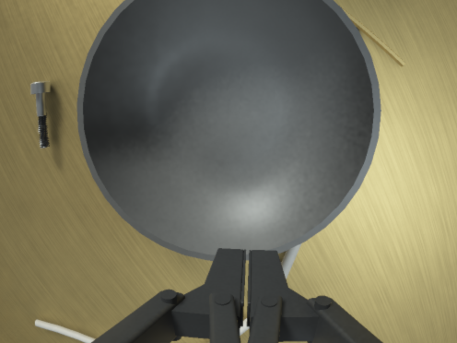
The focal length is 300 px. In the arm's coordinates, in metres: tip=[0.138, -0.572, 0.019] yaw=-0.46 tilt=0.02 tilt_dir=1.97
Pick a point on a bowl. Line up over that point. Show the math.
Bowl: at (228, 109)
Where the gripper would land: (248, 240)
Gap right in the image ~ -0.012 m
Gap up in the image ~ 0.053 m
Image right, in the arm's axes = (cos(yaw), sin(yaw)) = (cos(-0.46), sin(-0.46)) = (0.896, -0.444)
Image up, in the arm's axes = (-sin(yaw), cos(yaw)) = (0.444, 0.896)
Move = gap right * image right + gap up * image up = -0.012 * (0.896, -0.444) + 0.053 * (0.444, 0.896) = (0.013, 0.053) m
Goal = tip + move = (0.138, -0.572) + (0.013, 0.053) = (0.151, -0.519) m
Length of the move = sqrt(0.013**2 + 0.053**2) = 0.055 m
Lined up before the move (within 0.02 m)? 0.055 >= 0.02, so no
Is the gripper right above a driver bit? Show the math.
Driver bit: at (375, 39)
Where the gripper would land: (248, 240)
Gap right in the image ~ 0.053 m
Gap up in the image ~ 0.091 m
Image right, in the arm's axes = (cos(yaw), sin(yaw)) = (cos(-0.46), sin(-0.46)) = (0.896, -0.444)
Image up, in the arm's axes = (-sin(yaw), cos(yaw)) = (0.444, 0.896)
Move = gap right * image right + gap up * image up = 0.053 * (0.896, -0.444) + 0.091 * (0.444, 0.896) = (0.088, 0.058) m
Goal = tip + move = (0.138, -0.572) + (0.088, 0.058) = (0.226, -0.514) m
Length of the move = sqrt(0.088**2 + 0.058**2) = 0.105 m
Lined up (within 0.02 m)? 0.105 >= 0.02, so no
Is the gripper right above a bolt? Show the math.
Bolt: at (41, 110)
Where the gripper would land: (248, 240)
Gap right in the image ~ -0.112 m
Gap up in the image ~ 0.054 m
Image right, in the arm's axes = (cos(yaw), sin(yaw)) = (cos(-0.46), sin(-0.46)) = (0.896, -0.444)
Image up, in the arm's axes = (-sin(yaw), cos(yaw)) = (0.444, 0.896)
Move = gap right * image right + gap up * image up = -0.112 * (0.896, -0.444) + 0.054 * (0.444, 0.896) = (-0.076, 0.098) m
Goal = tip + move = (0.138, -0.572) + (-0.076, 0.098) = (0.062, -0.474) m
Length of the move = sqrt((-0.076)**2 + 0.098**2) = 0.124 m
Lined up (within 0.02 m)? 0.124 >= 0.02, so no
